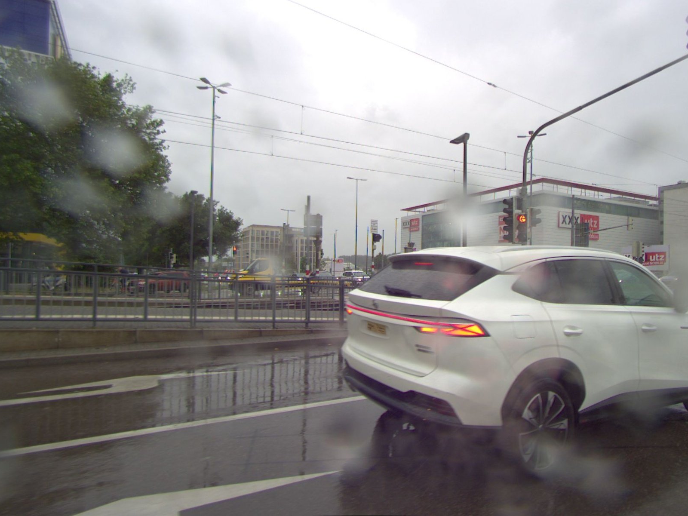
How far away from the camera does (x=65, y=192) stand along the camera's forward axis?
3208 centimetres

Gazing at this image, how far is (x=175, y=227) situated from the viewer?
51872 mm

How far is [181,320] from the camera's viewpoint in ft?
24.4

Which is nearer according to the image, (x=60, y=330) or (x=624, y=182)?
(x=60, y=330)

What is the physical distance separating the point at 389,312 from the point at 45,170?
122 ft

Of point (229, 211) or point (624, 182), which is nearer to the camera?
point (624, 182)

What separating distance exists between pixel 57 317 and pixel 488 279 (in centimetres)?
656

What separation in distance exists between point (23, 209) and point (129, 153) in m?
7.76

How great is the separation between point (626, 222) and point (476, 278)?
1683 inches

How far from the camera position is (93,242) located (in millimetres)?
34361

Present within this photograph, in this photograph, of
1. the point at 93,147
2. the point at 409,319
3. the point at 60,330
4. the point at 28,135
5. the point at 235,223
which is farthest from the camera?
the point at 235,223

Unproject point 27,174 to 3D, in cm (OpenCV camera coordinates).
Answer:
(-2043, -518, 2890)

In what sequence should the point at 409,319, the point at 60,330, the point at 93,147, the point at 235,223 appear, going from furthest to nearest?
the point at 235,223 > the point at 93,147 > the point at 60,330 > the point at 409,319

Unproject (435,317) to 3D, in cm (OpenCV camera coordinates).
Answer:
(61, 38, 277)

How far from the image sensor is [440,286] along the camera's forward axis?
9.72 feet

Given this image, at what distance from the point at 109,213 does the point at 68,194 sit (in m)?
3.36

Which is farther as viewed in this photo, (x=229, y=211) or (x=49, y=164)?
(x=229, y=211)

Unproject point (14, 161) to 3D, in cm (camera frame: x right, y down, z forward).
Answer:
(-2339, -663, 3181)

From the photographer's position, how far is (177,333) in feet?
23.5

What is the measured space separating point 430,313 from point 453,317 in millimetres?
156

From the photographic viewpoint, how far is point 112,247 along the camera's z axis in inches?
1324

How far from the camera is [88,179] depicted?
29918 mm

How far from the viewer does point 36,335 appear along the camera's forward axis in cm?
634
